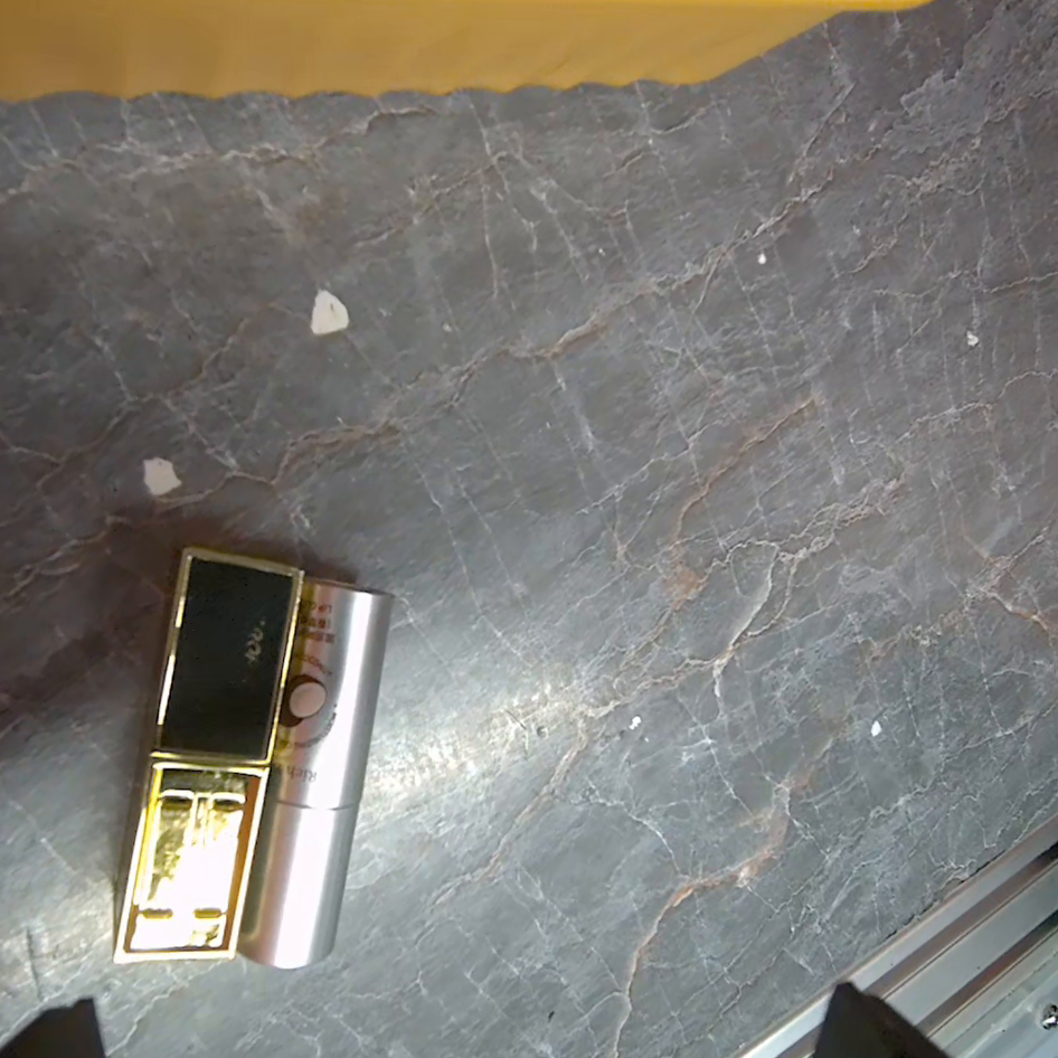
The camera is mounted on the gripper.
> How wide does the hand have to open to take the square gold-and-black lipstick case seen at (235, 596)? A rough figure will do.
Approx. 2 centimeters
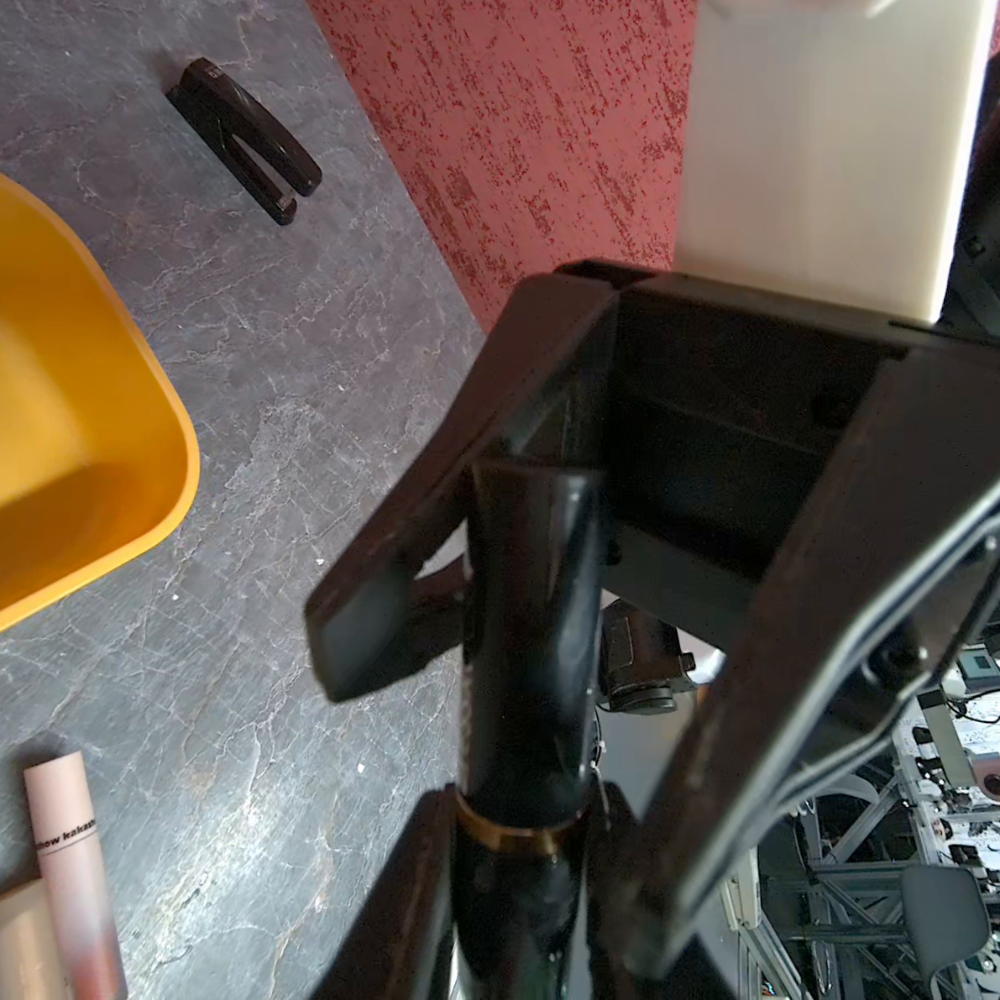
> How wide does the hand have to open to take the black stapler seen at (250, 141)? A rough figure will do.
Approx. 5 centimeters
